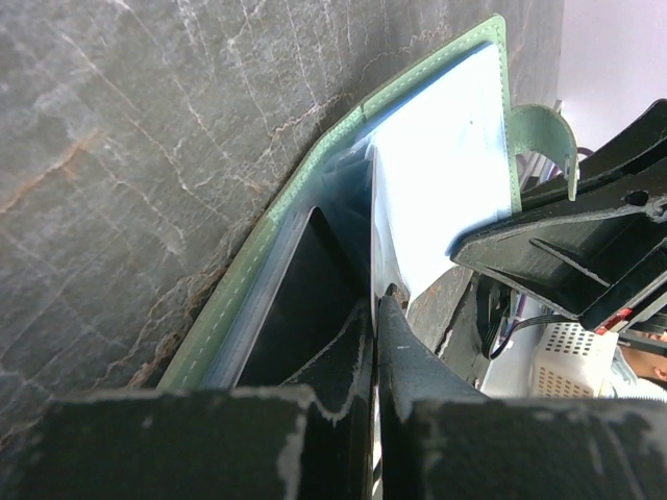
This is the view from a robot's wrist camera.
additional distance the point at (500, 24) beyond the point at (398, 385) ... 5.8 cm.
the point at (50, 29) depth ... 6.8 cm.
the point at (101, 330) → the point at (398, 385) length ... 5.2 cm.
sensor-to-point at (33, 75) distance ... 6.7 cm.
the point at (624, 201) depth estimate ... 17.4 cm.
the point at (624, 201) distance from the point at (35, 157) ... 19.4 cm.
the point at (101, 330) distance to camera ... 8.2 cm.
the point at (35, 157) depth from viewpoint ... 6.9 cm.
